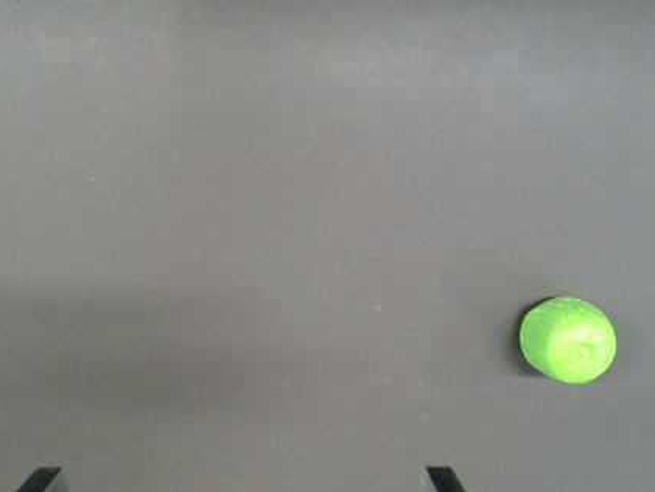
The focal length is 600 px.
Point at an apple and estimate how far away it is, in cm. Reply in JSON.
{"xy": [568, 340], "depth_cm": 50.3}
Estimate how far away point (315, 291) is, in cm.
57.3
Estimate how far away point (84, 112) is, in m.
0.54
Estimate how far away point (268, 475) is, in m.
0.62
